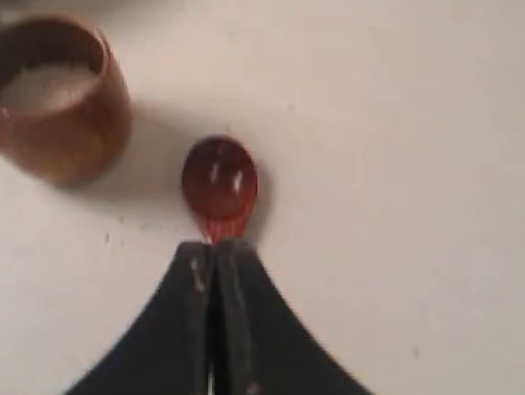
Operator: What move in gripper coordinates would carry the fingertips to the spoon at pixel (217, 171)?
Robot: The fingertips will meet the spoon at pixel (217, 171) after a gripper-frame move of 0.1 cm to the right, 7.6 cm down and 20.9 cm forward.
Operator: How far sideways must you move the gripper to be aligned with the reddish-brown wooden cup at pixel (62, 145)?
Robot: For the reddish-brown wooden cup at pixel (62, 145): 7.4 cm to the left.
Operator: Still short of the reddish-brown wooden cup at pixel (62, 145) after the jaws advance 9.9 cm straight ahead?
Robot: yes
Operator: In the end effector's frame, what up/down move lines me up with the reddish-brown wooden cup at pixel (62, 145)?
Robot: The TCP, moving up or down in the gripper's own frame to center on the reddish-brown wooden cup at pixel (62, 145), needs to go 4.9 cm down.
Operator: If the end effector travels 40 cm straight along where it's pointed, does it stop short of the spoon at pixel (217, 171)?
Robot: no
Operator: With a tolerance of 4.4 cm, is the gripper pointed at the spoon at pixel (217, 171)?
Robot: no
